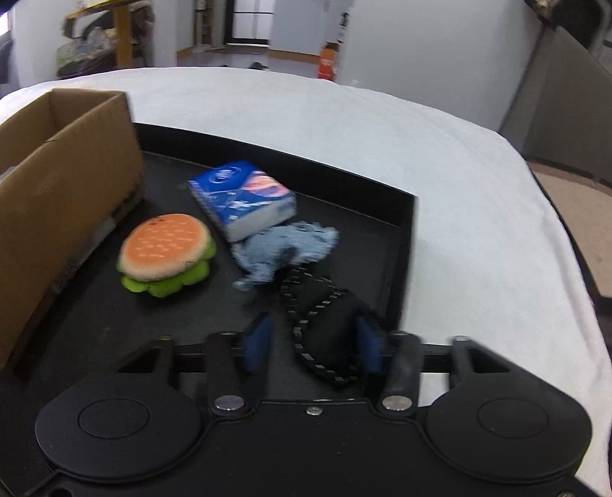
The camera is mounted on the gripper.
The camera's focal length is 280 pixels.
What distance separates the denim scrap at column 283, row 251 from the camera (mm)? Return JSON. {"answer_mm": 168}
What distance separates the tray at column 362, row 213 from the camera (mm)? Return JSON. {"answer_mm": 238}
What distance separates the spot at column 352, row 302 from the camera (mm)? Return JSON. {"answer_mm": 143}
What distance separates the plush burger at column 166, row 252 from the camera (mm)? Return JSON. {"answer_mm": 151}
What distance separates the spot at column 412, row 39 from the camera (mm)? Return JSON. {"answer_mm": 1058}
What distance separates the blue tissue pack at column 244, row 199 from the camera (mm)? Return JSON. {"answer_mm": 186}
